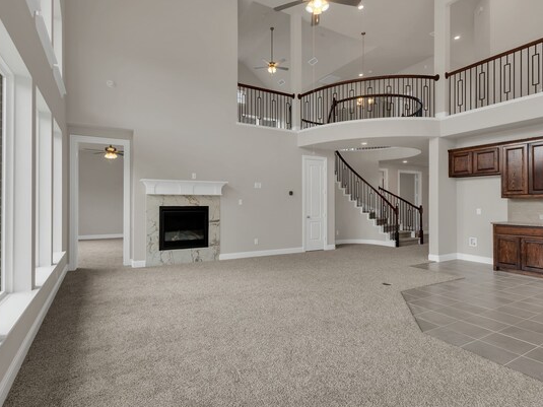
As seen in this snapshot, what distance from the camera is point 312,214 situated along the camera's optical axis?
28.8ft

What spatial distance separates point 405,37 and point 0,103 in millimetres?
10557

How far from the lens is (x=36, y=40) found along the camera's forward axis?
3253 millimetres

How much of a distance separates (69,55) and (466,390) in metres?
7.36

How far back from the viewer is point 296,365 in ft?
8.39

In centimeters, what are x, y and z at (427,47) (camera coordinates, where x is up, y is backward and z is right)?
(506, -1078, 505)

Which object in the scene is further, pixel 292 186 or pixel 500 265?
pixel 292 186

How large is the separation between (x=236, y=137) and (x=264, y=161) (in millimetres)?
894

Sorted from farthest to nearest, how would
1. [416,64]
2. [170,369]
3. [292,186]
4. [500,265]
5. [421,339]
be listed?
[416,64], [292,186], [500,265], [421,339], [170,369]

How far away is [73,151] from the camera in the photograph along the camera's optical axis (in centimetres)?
640

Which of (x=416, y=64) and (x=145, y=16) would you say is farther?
(x=416, y=64)

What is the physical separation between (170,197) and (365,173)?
6995mm

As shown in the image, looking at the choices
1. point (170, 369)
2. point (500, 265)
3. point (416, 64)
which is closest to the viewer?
point (170, 369)

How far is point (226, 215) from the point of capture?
7.51 metres

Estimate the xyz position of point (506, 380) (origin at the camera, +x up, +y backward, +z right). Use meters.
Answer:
(-1.25, -2.39, 1.66)

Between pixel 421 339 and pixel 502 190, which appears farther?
pixel 502 190

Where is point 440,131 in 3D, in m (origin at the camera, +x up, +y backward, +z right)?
(1.54, -7.17, 3.63)

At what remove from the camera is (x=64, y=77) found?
589cm

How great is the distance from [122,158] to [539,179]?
11.9 m

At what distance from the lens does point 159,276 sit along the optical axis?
575 cm

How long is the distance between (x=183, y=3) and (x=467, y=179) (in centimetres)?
719

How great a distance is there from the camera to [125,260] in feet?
22.6

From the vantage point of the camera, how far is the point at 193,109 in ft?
23.4
